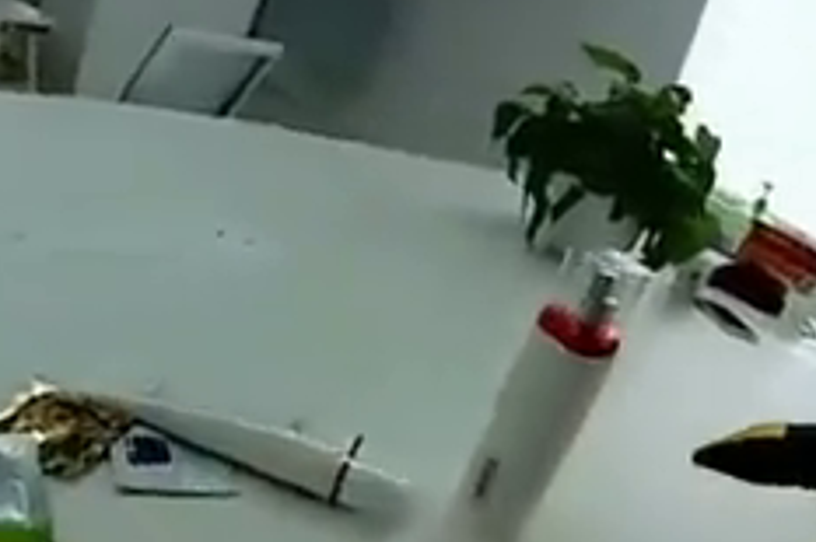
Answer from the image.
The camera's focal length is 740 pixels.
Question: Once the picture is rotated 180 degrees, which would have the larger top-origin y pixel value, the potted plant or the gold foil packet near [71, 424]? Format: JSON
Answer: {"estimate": "the potted plant"}

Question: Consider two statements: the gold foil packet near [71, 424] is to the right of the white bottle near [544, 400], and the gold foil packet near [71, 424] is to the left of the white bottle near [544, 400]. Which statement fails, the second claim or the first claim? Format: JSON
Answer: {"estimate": "the first claim"}

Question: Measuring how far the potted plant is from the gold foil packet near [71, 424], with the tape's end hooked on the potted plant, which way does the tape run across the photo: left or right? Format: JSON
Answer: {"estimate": "left"}

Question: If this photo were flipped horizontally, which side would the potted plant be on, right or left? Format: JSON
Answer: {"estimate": "left"}

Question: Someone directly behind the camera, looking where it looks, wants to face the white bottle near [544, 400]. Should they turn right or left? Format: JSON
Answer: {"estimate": "right"}

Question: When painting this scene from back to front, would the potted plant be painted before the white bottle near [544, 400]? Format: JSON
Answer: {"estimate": "yes"}

